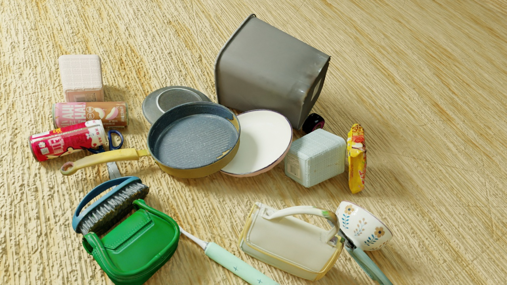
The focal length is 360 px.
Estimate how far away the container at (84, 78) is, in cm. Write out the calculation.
Edges: (81, 54), (81, 102)
Physical size across the view ~ 10.7 cm
Apparent size = 102 - 54 = 48 px
Distance from the camera = focal length * physical size / apparent size = 360 * 10.7 / 48 = 80.2 cm
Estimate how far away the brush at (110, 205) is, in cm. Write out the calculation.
Edges: (75, 231), (138, 177)
Physical size across the view ~ 14.8 cm
Apparent size = sqrt((138 - 75)**2 + (231 - 177)**2) = 83 px
Distance from the camera = focal length * physical size / apparent size = 360 * 14.8 / 83 = 64.2 cm
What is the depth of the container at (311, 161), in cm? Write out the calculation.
Edges: (284, 158), (345, 158)
Physical size across the view ~ 13.4 cm
Apparent size = 345 - 284 = 61 px
Distance from the camera = focal length * physical size / apparent size = 360 * 13.4 / 61 = 79.1 cm
